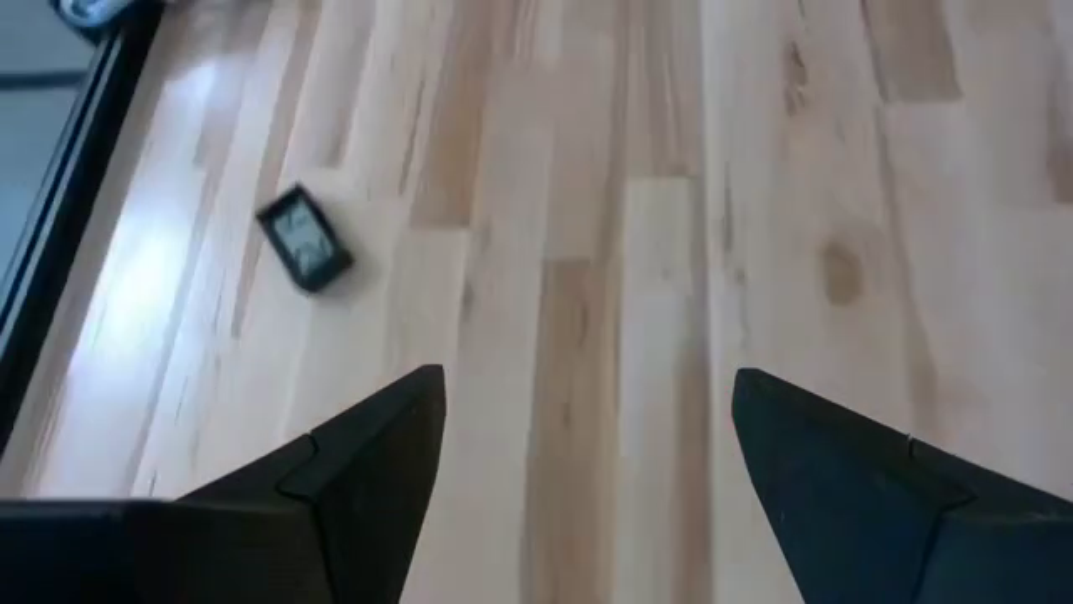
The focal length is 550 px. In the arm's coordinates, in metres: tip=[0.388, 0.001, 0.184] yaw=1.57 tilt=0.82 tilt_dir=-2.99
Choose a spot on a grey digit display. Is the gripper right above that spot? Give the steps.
Grey digit display: at (307, 244)
Where the gripper would land: (619, 499)
Offset right in the picture ≈ -0.170 m
Offset up in the picture ≈ 0.142 m
Picture right, in the arm's axes = (cos(yaw), sin(yaw)) = (cos(1.57), sin(1.57)) = (0.001, 1.000)
Picture up, in the arm's axes = (-sin(yaw), cos(yaw)) = (-1.000, 0.001)
Move = offset right × picture right + offset up × picture up = -0.170 × (0.001, 1.000) + 0.142 × (-1.000, 0.001) = (-0.142, -0.170) m
Target = tip + move = (0.388, 0.001) + (-0.142, -0.170) = (0.246, -0.169) m
Distance to move = √((-0.142)² + (-0.170)²) = 0.222 m
Lined up (within 0.02 m)? 0.222 ≥ 0.02, so no
